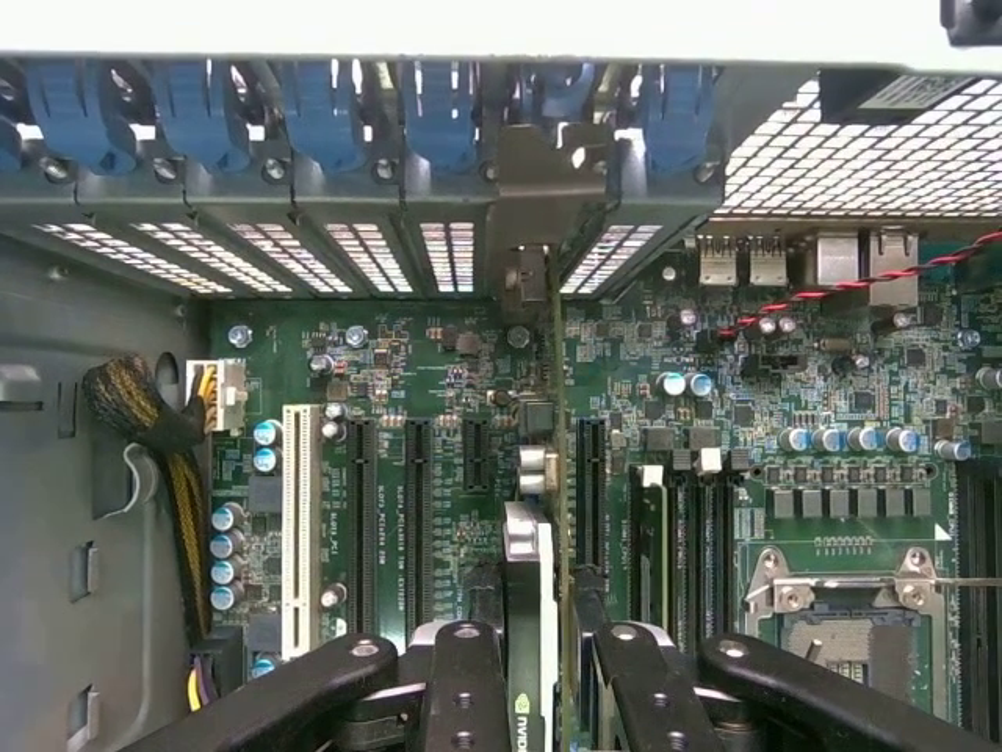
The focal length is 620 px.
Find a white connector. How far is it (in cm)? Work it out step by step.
Location: (230, 372)
Opposite edges: (216, 359), (216, 431)
Size in the image = 431 − 359 = 72 px
Real size ≈ 2.3 cm
Distance from the camera = focal length × real size / size in the image = 620 × 2.3 / 72 = 19.8 cm
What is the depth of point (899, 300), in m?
0.20
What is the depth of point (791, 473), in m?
0.23
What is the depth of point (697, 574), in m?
0.22
